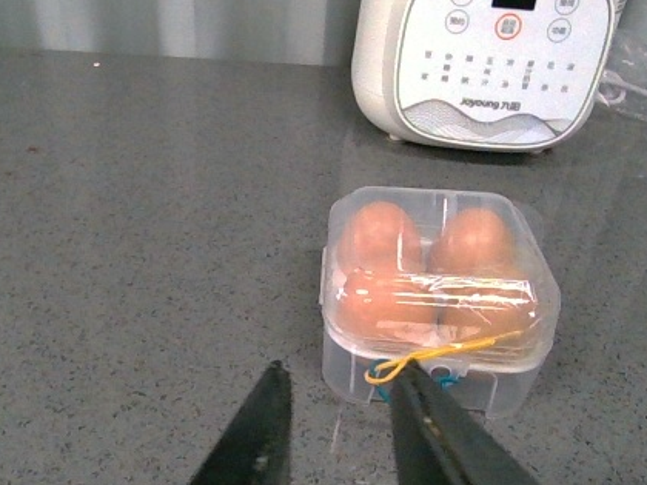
Operator: How long is a straight line from the fingertips to the box near 436,284?
Robot: 6.6 inches
